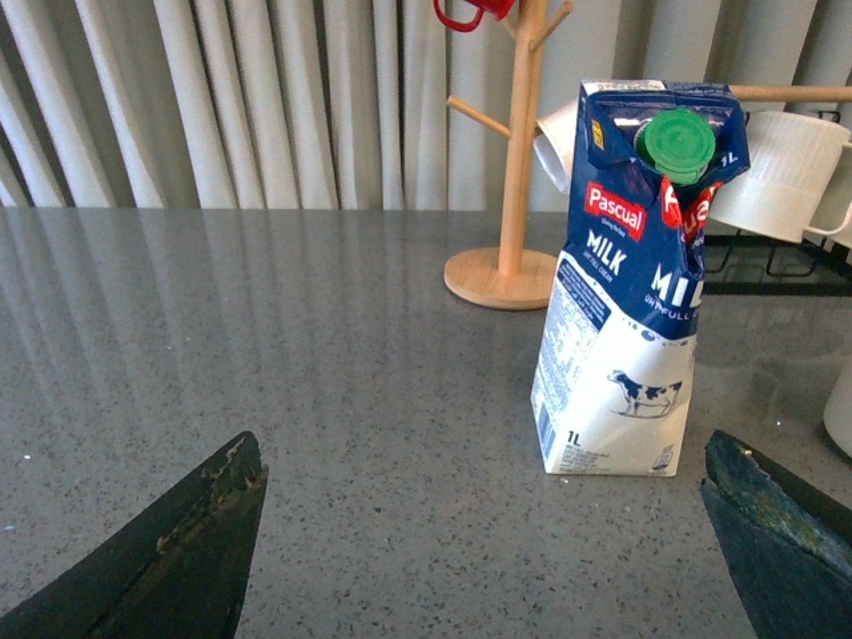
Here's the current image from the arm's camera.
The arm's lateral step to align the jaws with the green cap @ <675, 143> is 9.7 centimeters right.
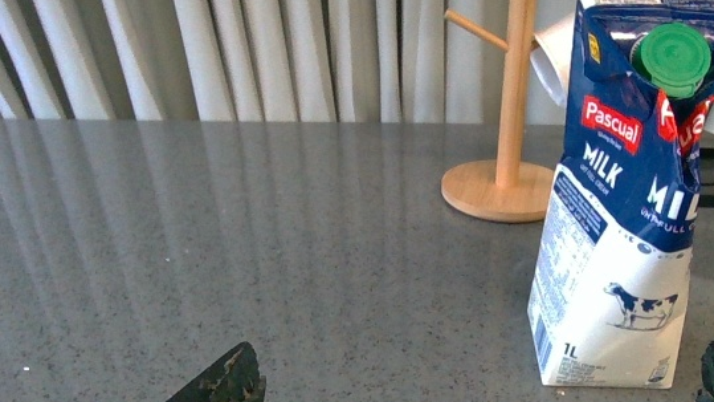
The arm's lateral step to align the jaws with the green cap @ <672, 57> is 9.7 centimeters right.
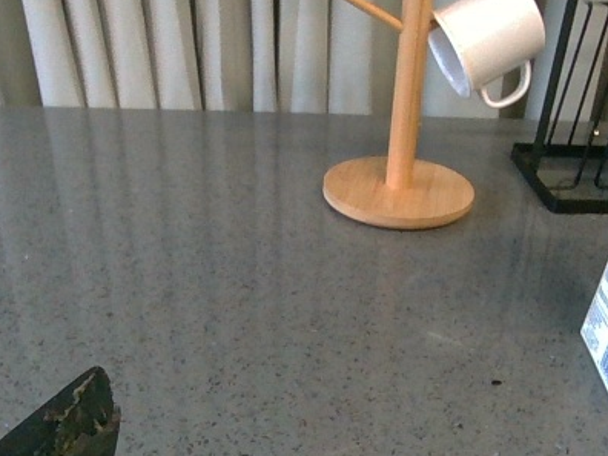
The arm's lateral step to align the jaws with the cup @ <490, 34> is 12.6 centimeters right.
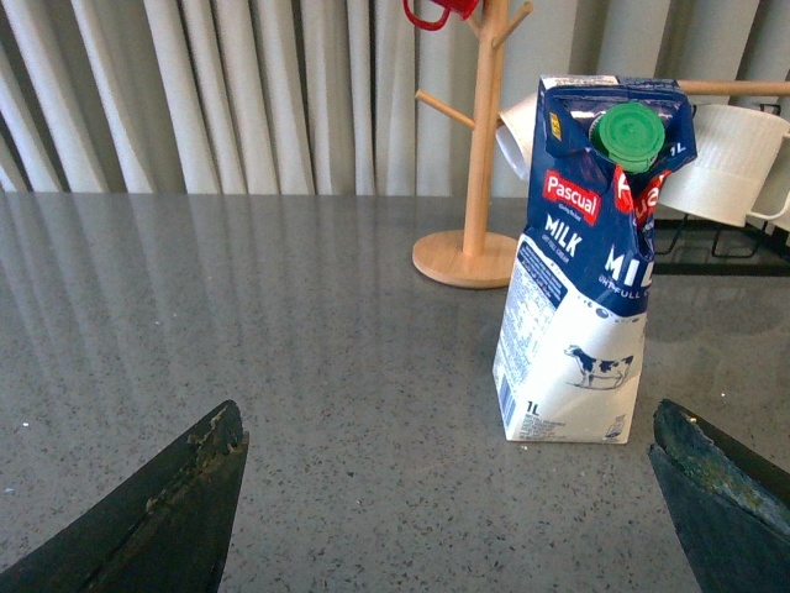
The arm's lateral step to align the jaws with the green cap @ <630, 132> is 9.8 centimeters right.
